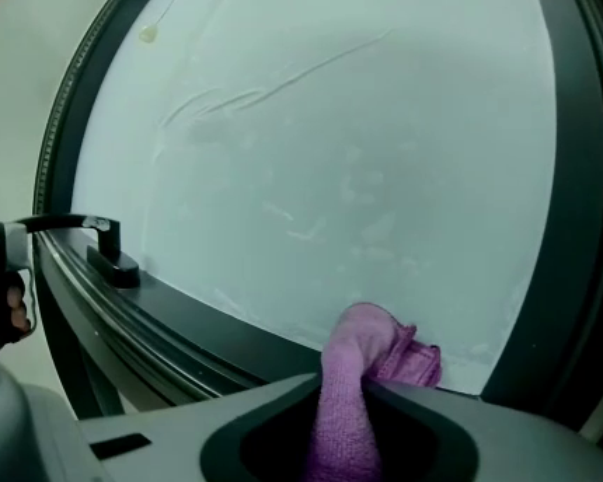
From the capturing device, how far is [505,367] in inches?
3.73

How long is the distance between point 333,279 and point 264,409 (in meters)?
0.10

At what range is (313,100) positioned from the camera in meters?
0.16

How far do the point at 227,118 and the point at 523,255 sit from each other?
0.886 feet

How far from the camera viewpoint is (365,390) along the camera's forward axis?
79 mm

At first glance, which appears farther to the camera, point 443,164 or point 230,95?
point 230,95

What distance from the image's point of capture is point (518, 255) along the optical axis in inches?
3.88

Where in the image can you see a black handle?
[100,244]

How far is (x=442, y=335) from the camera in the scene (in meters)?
0.12

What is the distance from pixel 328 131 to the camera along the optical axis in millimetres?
154

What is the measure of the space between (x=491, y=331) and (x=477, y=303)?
0.088 feet

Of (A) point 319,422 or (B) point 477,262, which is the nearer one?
(A) point 319,422

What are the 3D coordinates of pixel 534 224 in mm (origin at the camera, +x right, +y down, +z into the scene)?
(159, -18, 93)

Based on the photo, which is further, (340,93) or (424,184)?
(340,93)

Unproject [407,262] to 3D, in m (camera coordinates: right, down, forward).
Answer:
(0.071, 0.014, 0.131)

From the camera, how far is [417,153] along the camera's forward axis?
129mm

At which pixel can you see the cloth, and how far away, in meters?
[348, 442], 0.060 meters

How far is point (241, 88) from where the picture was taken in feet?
0.61

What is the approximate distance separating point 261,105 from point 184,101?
11.5cm
